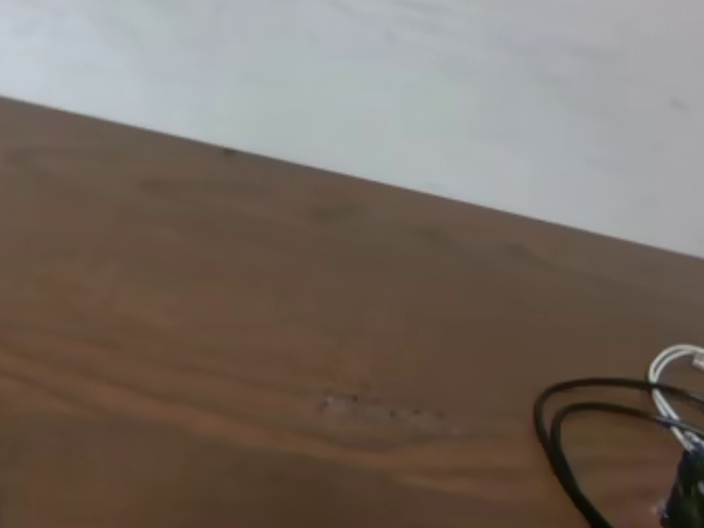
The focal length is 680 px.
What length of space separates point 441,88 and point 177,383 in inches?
14.30

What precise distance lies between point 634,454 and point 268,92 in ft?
1.321

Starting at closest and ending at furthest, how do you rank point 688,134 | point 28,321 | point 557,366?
1. point 28,321
2. point 557,366
3. point 688,134

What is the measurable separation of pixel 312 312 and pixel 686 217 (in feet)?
1.341

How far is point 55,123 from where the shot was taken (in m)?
0.572

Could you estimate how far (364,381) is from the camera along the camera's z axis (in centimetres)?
38.3

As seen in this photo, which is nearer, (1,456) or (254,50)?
(1,456)

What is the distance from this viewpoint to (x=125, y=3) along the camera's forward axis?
55.5cm

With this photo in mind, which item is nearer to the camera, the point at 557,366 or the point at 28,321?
the point at 28,321

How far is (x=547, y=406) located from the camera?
0.407 meters

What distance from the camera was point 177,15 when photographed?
1.835ft

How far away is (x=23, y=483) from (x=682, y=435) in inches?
14.32

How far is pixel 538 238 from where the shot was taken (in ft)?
2.008

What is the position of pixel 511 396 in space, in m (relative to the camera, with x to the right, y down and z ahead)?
(0.095, 0.079, 0.406)

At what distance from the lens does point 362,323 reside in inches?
16.98

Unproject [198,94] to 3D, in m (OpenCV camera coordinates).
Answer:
(-0.136, -0.149, 0.592)

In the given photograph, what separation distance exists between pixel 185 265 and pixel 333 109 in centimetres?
22.9

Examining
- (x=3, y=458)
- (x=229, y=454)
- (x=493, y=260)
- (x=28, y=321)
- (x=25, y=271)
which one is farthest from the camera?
(x=493, y=260)

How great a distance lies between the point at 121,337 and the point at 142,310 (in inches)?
1.09

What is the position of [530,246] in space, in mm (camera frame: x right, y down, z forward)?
(153, -15, 591)

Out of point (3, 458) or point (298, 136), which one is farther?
point (298, 136)

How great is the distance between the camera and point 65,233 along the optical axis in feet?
1.427

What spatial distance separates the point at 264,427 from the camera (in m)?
0.334
